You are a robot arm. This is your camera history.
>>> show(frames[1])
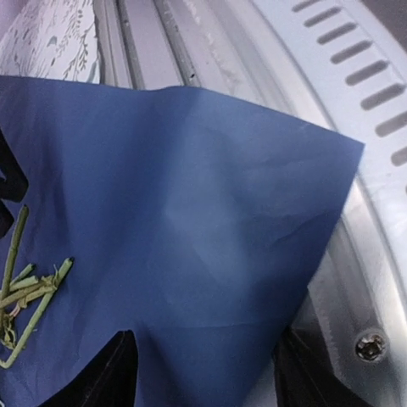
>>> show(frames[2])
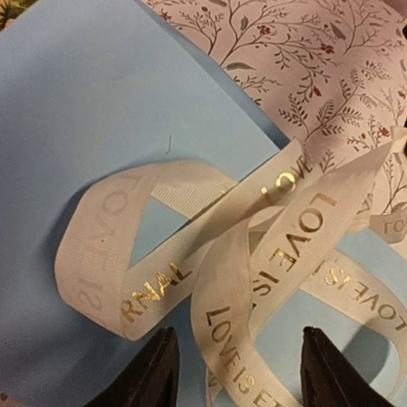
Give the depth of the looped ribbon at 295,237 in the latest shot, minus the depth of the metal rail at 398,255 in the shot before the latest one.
3.8 centimeters
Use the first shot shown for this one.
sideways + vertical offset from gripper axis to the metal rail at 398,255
5.9 centimeters to the right; 4.0 centimeters up
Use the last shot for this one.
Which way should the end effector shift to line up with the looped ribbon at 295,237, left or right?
right
